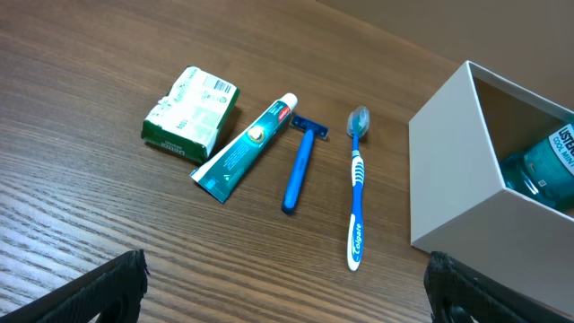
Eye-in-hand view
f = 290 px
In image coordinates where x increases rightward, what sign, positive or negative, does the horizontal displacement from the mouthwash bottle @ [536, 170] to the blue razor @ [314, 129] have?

negative

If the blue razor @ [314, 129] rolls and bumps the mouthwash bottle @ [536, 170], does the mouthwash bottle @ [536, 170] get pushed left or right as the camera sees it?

right

